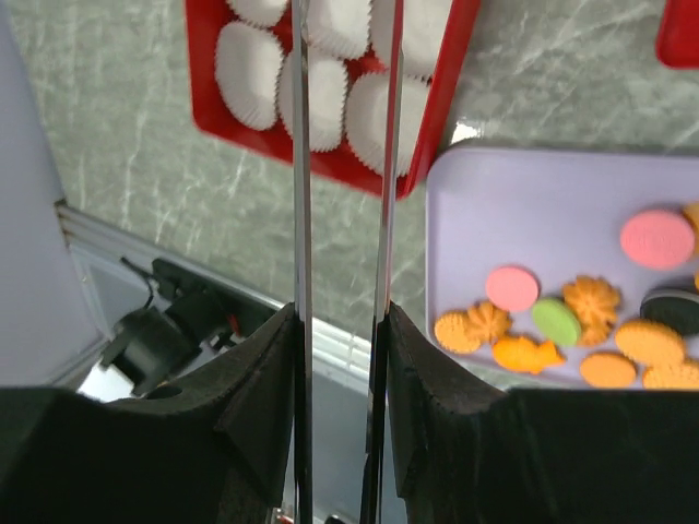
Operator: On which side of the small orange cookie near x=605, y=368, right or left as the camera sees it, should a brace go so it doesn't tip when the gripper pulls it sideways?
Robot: left
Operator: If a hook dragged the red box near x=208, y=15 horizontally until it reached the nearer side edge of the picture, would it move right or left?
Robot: left
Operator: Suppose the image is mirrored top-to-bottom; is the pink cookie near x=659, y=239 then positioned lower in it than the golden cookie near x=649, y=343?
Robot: yes
